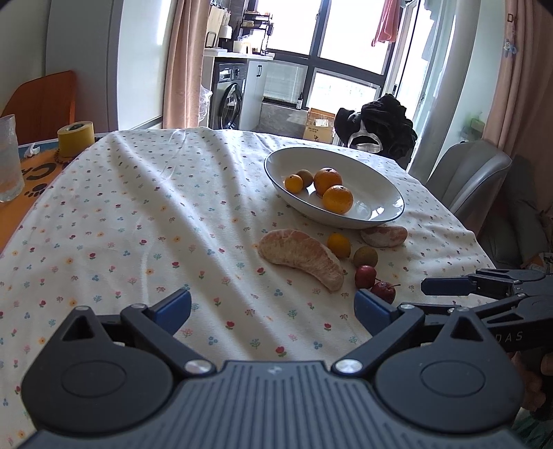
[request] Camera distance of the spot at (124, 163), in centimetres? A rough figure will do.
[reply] 34 centimetres.
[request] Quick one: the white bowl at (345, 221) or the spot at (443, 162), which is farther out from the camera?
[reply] The spot at (443, 162).
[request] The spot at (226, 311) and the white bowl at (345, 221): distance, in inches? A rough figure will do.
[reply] 6 inches.
